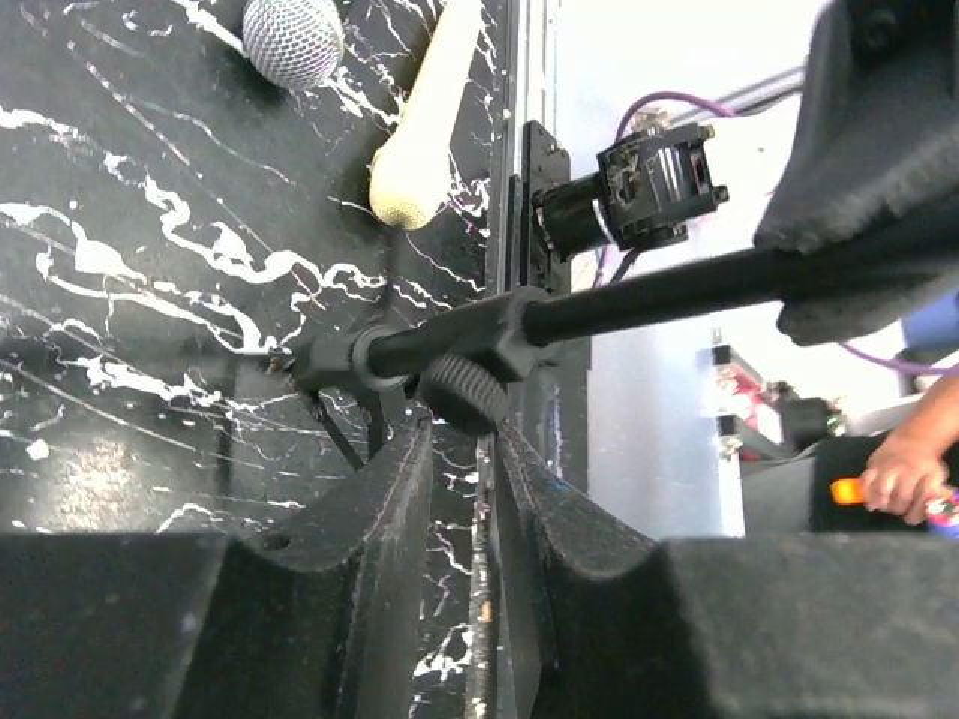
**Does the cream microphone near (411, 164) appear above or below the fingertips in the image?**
above

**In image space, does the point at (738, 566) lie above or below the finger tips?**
below

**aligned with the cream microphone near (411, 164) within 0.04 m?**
no

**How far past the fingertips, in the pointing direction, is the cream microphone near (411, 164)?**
around 9.0 in

